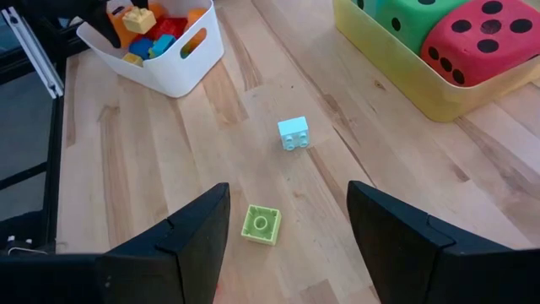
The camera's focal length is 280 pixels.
I need the white tray @ (173, 72) lined up with the gripper without moving the gripper. Should I move it left or right, as it appears in the image?
right
The location of the yellow tray @ (396, 76): how do I move the light green block @ (261, 225) there, using the camera's left/right, up/down and forward/back?
right 16.6 centimeters, then up 16.5 centimeters, then forward 6.6 centimeters
As seen in the frame, on which horizontal side of the red die @ (485, 46) are the fingertips?
left
